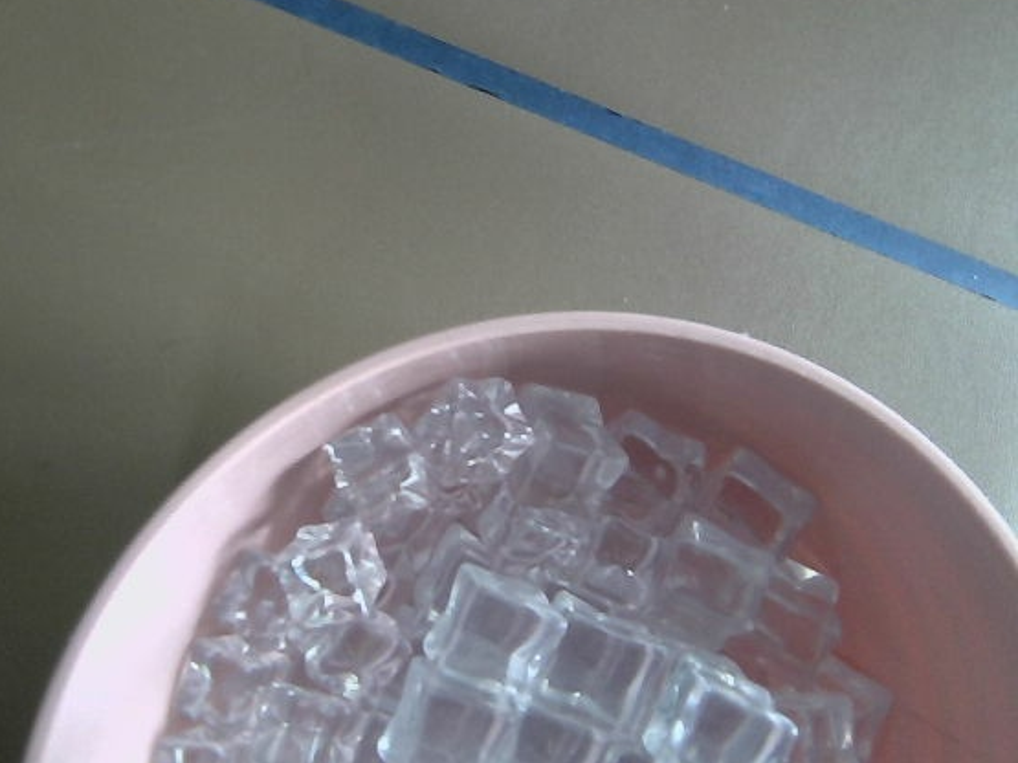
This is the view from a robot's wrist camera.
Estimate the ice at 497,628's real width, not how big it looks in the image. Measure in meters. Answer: Approx. 0.025 meters.
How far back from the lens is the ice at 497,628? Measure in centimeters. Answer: Approx. 19.3 centimeters.
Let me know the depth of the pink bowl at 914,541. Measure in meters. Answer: Approx. 0.181 meters.
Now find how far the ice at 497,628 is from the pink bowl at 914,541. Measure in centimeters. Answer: Approx. 9.2 centimeters.
